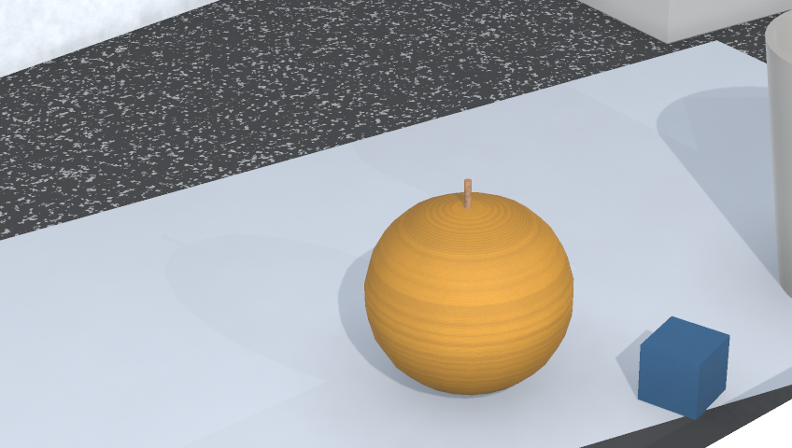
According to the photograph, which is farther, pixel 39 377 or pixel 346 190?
pixel 346 190

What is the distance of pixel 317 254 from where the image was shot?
26.07 inches

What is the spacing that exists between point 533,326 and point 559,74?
2.59m

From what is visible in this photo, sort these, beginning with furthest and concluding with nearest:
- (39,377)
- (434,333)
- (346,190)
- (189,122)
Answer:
(189,122) → (346,190) → (39,377) → (434,333)

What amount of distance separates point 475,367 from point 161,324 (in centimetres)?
14.0

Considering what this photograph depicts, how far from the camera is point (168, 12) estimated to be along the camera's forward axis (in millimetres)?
3411

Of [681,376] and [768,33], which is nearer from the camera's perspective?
[681,376]

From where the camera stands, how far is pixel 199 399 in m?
0.57

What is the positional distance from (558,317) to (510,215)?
38 millimetres

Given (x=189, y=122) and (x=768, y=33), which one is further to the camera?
(x=189, y=122)

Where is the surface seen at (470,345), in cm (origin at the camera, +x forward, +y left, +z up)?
(53.5, -2.4, -4.0)

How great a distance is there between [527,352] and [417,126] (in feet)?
0.80

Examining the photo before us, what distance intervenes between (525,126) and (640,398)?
22.8 cm

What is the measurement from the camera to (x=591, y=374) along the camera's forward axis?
0.58m

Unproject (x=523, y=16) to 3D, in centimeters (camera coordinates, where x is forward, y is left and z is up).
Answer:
(336.5, -26.3, 42.8)

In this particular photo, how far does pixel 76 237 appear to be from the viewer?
0.68m

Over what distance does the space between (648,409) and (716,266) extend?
0.10 m

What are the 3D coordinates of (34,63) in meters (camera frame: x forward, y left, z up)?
(3.206, 0.711, 0.316)

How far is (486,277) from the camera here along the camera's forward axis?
532mm

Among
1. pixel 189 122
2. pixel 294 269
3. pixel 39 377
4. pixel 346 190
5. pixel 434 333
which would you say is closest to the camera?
pixel 434 333

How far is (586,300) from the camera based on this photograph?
2.049 ft

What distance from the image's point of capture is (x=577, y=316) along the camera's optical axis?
0.61 meters

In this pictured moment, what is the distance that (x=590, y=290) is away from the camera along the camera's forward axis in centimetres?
63.1
